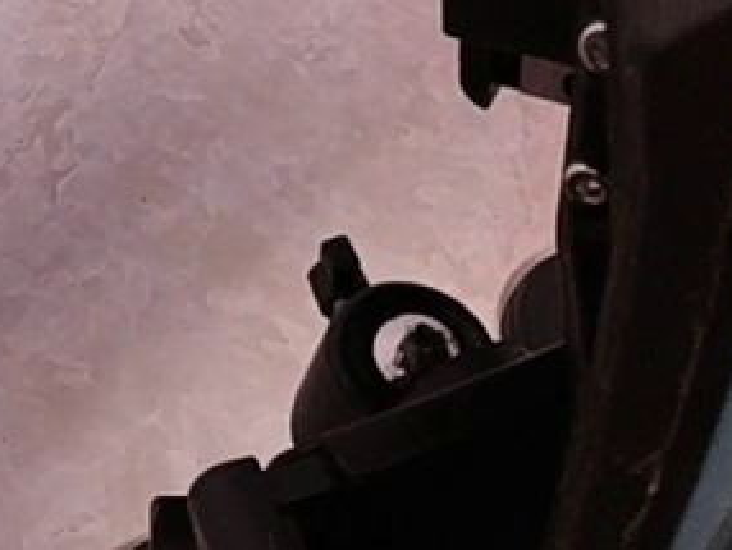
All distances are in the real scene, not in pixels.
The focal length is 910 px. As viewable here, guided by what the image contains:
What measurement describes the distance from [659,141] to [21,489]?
30.6cm

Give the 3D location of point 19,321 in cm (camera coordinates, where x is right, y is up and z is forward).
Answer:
(-14.4, -2.1, 36.0)

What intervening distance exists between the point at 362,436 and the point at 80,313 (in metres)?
0.299

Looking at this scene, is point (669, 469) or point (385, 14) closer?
point (669, 469)

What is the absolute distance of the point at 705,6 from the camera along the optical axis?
6.6cm

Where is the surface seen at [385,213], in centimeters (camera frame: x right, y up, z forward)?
(1.0, 3.0, 44.9)

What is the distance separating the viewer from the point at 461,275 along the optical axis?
434 millimetres

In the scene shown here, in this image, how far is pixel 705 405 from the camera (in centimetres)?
6.0

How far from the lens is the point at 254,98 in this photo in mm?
482

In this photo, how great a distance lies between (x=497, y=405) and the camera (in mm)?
100

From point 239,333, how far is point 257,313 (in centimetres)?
1.4

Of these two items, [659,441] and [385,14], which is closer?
[659,441]

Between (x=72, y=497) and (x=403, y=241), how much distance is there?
20.0cm

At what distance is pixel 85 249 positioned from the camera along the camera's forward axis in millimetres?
392

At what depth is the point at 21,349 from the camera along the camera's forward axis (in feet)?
1.158

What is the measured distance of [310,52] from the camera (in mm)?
518

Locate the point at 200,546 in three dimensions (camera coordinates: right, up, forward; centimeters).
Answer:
(-1.6, -2.8, 8.9)

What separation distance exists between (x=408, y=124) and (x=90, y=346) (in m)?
0.223

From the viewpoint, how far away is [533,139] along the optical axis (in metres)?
0.512

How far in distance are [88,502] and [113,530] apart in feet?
0.048
